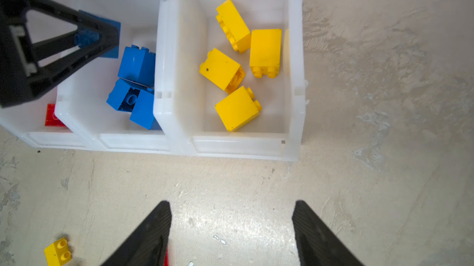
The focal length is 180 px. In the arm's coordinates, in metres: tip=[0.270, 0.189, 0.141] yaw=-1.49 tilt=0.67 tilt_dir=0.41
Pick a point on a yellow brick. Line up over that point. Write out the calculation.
Yellow brick: at (236, 29)
Where the gripper would land: (257, 172)
Offset right in the picture ≈ -0.014 m
Offset up in the picture ≈ 0.149 m
Picture right, in the arm's axes = (cos(yaw), sin(yaw)) = (cos(-1.49), sin(-1.49)) = (0.081, -0.997)
Picture up, in the arm's axes = (-sin(yaw), cos(yaw)) = (0.997, 0.081)
Move = offset right × picture right + offset up × picture up = -0.014 × (0.081, -0.997) + 0.149 × (0.997, 0.081) = (0.147, 0.026) m
Target = tip + move = (0.270, 0.189) + (0.147, 0.026) = (0.417, 0.215) m
Distance to move = √(0.147² + 0.026²) = 0.149 m
Lined up to begin with (within 0.02 m)? 0.149 ≥ 0.02, so no
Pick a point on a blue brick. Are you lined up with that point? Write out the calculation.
Blue brick: at (122, 98)
Where the gripper would land: (257, 172)
Offset right in the picture ≈ -0.146 m
Offset up in the picture ≈ 0.081 m
Picture right, in the arm's axes = (cos(yaw), sin(yaw)) = (cos(-1.49), sin(-1.49)) = (0.081, -0.997)
Picture up, in the arm's axes = (-sin(yaw), cos(yaw)) = (0.997, 0.081)
Move = offset right × picture right + offset up × picture up = -0.146 × (0.081, -0.997) + 0.081 × (0.997, 0.081) = (0.069, 0.152) m
Target = tip + move = (0.270, 0.189) + (0.069, 0.152) = (0.339, 0.341) m
Distance to move = √(0.069² + 0.152²) = 0.167 m
Lined up (within 0.02 m)? 0.167 ≥ 0.02, so no
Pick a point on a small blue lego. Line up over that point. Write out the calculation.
Small blue lego: at (138, 60)
Where the gripper would land: (257, 172)
Offset right in the picture ≈ -0.139 m
Offset up in the picture ≈ 0.129 m
Picture right, in the arm's axes = (cos(yaw), sin(yaw)) = (cos(-1.49), sin(-1.49)) = (0.081, -0.997)
Picture up, in the arm's axes = (-sin(yaw), cos(yaw)) = (0.997, 0.081)
Move = offset right × picture right + offset up × picture up = -0.139 × (0.081, -0.997) + 0.129 × (0.997, 0.081) = (0.117, 0.149) m
Target = tip + move = (0.270, 0.189) + (0.117, 0.149) = (0.387, 0.338) m
Distance to move = √(0.117² + 0.149²) = 0.189 m
Lined up to begin with (within 0.02 m)? 0.189 ≥ 0.02, so no
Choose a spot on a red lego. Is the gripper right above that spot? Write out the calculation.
Red lego: at (50, 120)
Where the gripper would land: (257, 172)
Offset right in the picture ≈ -0.299 m
Offset up in the picture ≈ 0.063 m
Picture right, in the arm's axes = (cos(yaw), sin(yaw)) = (cos(-1.49), sin(-1.49)) = (0.081, -0.997)
Picture up, in the arm's axes = (-sin(yaw), cos(yaw)) = (0.997, 0.081)
Move = offset right × picture right + offset up × picture up = -0.299 × (0.081, -0.997) + 0.063 × (0.997, 0.081) = (0.039, 0.303) m
Target = tip + move = (0.270, 0.189) + (0.039, 0.303) = (0.309, 0.492) m
Distance to move = √(0.039² + 0.303²) = 0.305 m
Lined up (within 0.02 m)? 0.305 ≥ 0.02, so no
